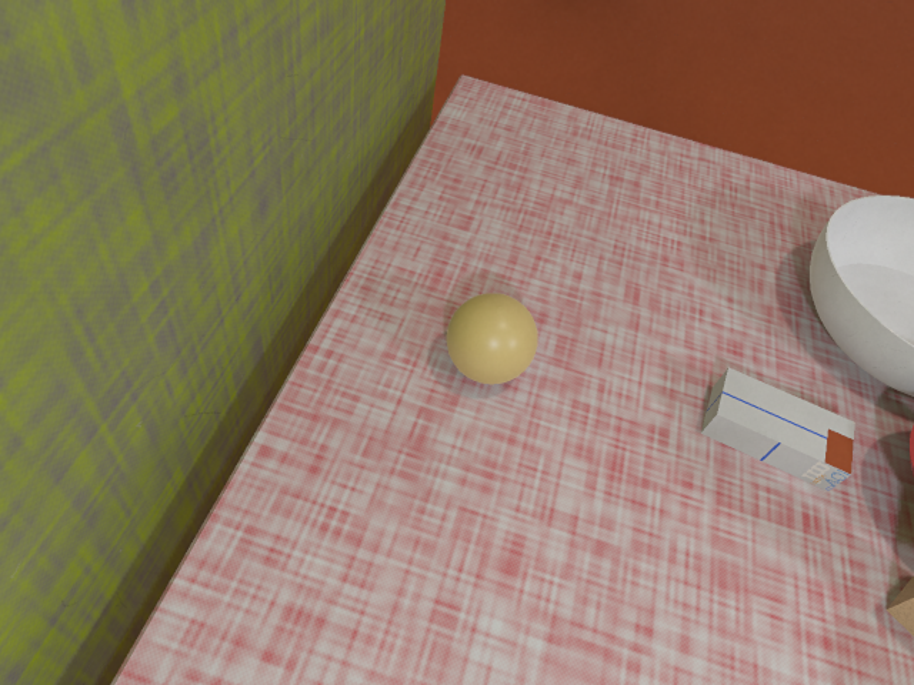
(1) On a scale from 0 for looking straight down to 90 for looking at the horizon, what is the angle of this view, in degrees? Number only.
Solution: 39
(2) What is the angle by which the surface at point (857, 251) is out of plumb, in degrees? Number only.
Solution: 42
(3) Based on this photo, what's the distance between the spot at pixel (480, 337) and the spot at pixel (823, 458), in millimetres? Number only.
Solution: 165
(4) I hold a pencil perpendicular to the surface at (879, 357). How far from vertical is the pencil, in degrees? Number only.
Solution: 73
